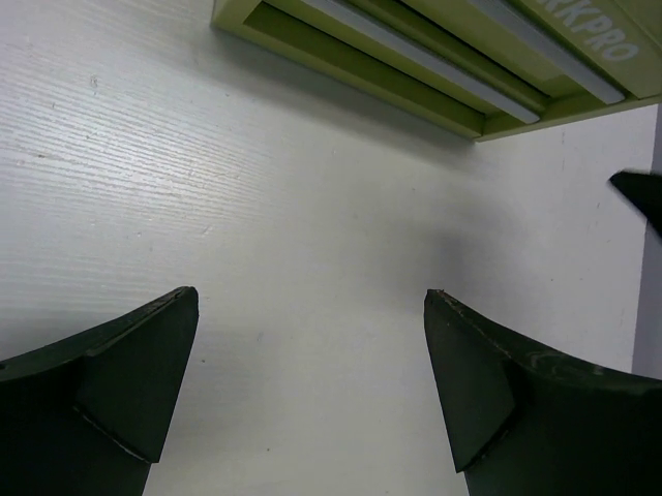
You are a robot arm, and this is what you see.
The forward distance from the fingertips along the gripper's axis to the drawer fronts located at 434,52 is 19.4 centimetres.
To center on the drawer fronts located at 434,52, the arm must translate right.
